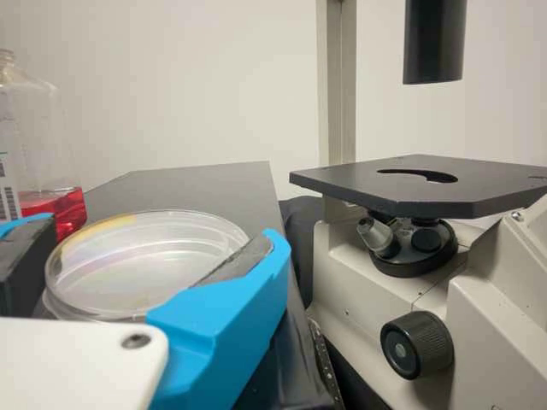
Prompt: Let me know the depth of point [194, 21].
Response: ~0.901 m

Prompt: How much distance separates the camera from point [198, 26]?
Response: ~0.904 m

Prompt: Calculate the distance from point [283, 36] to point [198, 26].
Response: ~0.205 m

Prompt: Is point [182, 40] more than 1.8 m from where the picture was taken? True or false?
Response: false

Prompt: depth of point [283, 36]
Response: ~0.918 m

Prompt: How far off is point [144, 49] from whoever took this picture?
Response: ~0.908 m

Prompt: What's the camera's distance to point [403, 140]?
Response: ~0.941 m

